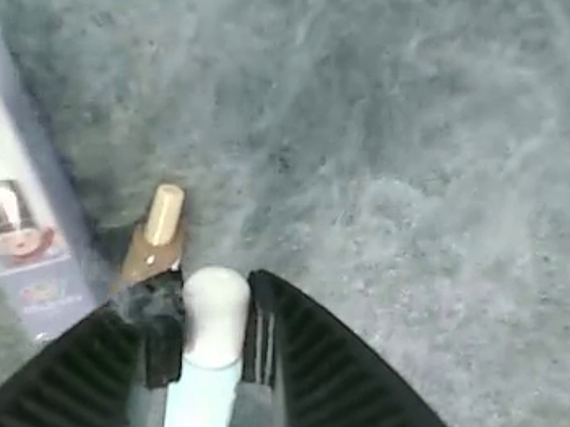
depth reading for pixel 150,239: 5.9 in.
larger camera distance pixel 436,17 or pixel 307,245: Pixel 307,245.
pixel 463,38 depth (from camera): 5.4 in.
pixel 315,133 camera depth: 5.8 in.
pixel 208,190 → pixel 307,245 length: 1.0 in.
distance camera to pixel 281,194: 6.1 in.
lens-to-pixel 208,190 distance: 6.1 in.
